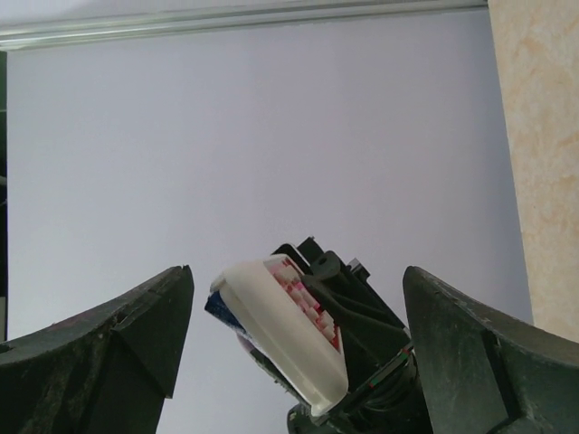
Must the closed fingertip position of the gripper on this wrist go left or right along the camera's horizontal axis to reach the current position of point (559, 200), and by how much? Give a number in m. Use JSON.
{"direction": "right", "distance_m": 0.379}

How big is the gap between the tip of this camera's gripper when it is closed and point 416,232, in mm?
604

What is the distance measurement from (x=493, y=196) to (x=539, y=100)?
0.647 feet

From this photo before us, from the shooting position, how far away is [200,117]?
0.759 m

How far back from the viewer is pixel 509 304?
2.228 ft

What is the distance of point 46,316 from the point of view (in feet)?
2.417

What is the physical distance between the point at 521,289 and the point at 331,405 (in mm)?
700

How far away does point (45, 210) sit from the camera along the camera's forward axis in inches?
29.94

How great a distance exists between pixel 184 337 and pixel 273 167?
24.19 inches

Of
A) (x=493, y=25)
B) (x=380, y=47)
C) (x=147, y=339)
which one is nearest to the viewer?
(x=147, y=339)

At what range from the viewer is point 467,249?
2.287 feet

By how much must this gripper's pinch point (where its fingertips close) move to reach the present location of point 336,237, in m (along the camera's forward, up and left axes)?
(0.567, -0.016, -0.084)

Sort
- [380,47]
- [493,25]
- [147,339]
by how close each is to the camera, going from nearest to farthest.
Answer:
[147,339] < [493,25] < [380,47]

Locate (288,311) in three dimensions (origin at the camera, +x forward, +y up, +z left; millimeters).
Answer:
(117, -28, 0)

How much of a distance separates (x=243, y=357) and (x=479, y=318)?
66.5 centimetres

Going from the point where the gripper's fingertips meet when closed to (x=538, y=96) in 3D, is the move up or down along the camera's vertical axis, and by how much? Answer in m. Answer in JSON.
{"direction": "up", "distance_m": 0.201}

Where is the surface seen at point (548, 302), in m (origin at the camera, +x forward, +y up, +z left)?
(0.576, -0.131, -0.396)

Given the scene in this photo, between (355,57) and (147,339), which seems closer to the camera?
(147,339)

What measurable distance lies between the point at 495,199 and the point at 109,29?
800 millimetres

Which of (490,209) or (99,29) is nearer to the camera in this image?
(490,209)

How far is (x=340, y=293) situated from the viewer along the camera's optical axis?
0.264m

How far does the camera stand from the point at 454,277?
0.693m

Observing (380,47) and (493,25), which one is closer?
(493,25)

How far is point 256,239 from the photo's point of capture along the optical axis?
726mm

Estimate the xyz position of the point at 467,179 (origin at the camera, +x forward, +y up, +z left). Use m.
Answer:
(0.712, 0.070, -0.331)

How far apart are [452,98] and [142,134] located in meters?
0.598

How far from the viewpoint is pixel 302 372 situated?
114 millimetres
